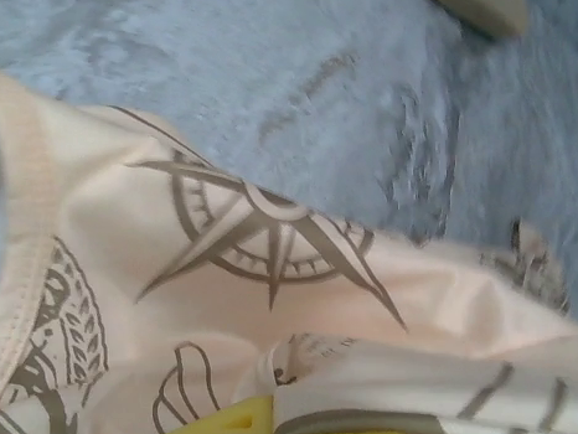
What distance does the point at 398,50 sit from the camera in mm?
368

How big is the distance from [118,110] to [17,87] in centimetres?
4.8

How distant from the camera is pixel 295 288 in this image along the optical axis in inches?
6.35

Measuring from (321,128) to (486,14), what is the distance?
0.256m

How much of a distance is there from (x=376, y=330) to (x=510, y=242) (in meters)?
0.265

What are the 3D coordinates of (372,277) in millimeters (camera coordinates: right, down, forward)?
(28, 20, 161)

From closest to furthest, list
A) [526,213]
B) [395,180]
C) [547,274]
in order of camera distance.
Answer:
1. [395,180]
2. [547,274]
3. [526,213]

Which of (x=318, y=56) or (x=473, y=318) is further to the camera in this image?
(x=318, y=56)

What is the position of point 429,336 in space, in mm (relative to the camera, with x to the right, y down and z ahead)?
(48, 41, 165)

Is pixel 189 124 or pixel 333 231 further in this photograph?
pixel 189 124

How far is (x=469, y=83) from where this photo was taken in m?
0.425

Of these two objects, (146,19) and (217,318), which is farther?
(146,19)

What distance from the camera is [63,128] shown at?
5.42 inches

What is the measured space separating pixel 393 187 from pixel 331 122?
0.194 ft

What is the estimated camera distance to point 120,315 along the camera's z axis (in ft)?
0.498

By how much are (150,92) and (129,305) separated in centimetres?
10.6

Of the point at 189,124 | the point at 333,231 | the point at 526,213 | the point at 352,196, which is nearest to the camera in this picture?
the point at 333,231

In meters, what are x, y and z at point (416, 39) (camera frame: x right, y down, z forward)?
(0.100, -0.140, 0.390)

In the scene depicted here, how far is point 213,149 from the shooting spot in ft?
0.755

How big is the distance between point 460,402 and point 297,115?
8.44 inches

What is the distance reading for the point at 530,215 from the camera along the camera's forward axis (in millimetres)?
424

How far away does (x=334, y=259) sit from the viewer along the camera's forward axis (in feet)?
0.517

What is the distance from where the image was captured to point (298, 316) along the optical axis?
166 mm
